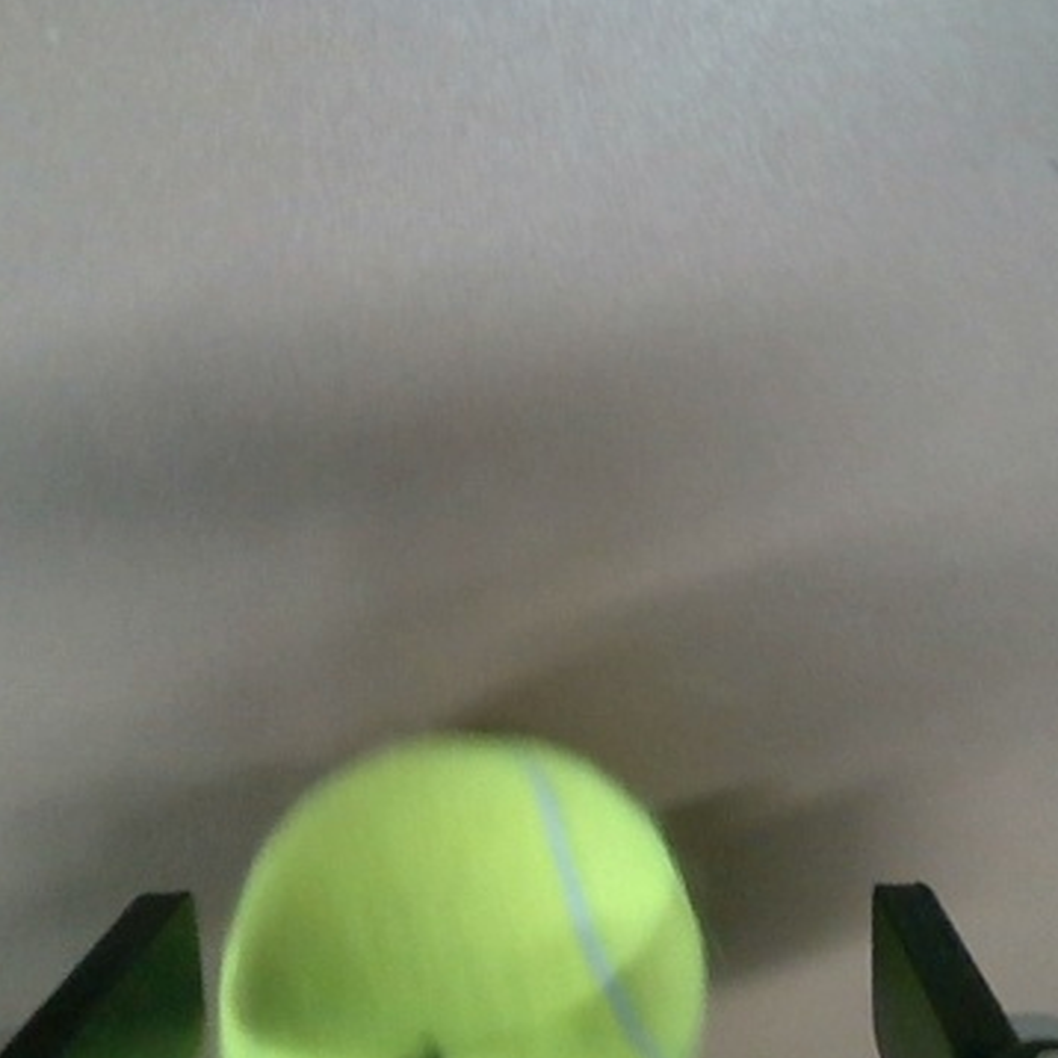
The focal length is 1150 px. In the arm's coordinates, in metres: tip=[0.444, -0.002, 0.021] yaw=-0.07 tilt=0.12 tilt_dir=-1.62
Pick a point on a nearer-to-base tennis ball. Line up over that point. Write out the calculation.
Nearer-to-base tennis ball: at (465, 970)
Going straight down, the gripper lands at: (537, 911)
Gap right in the picture ≈ -0.007 m
Gap up in the picture ≈ 0.012 m, after correcting for the viewing angle (in raw pixels, the point is below the landing spot)
Picture right, in the arm's axes = (cos(yaw), sin(yaw)) = (cos(-0.07), sin(-0.07)) = (0.998, -0.070)
Picture up, in the arm's axes = (-sin(yaw), cos(yaw)) = (0.070, 0.998)
Move = gap right · picture right + gap up · picture up = -0.007 · (0.998, -0.070) + 0.012 · (0.070, 0.998) = (-0.006, 0.012) m
Goal = tip + move = (0.444, -0.002) + (-0.006, 0.012) = (0.438, 0.010) m
Length of the move = √((-0.006)² + 0.012²) = 0.013 m
Lined up before moving (within 0.02 m)? 0.013 < 0.02, so yes
